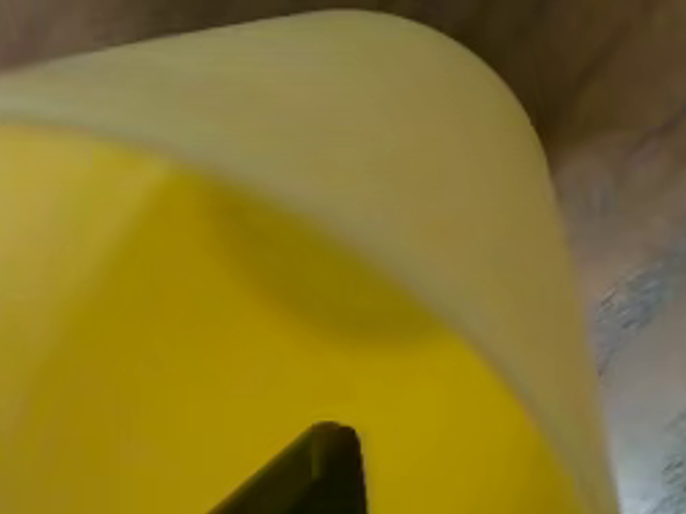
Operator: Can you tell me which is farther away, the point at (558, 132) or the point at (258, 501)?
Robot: The point at (558, 132)
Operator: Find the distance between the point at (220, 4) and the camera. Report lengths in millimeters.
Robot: 147 millimeters
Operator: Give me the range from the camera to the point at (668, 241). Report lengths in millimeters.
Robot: 133 millimeters
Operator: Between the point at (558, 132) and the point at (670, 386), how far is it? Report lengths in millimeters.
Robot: 45 millimeters
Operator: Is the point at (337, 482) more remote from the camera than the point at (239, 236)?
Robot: Nope
